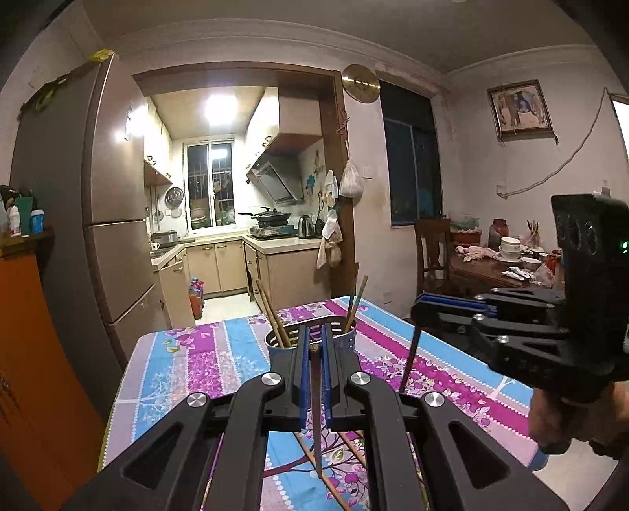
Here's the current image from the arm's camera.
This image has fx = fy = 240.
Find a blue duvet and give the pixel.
can't see any blue duvet
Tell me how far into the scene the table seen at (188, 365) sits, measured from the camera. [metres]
0.48
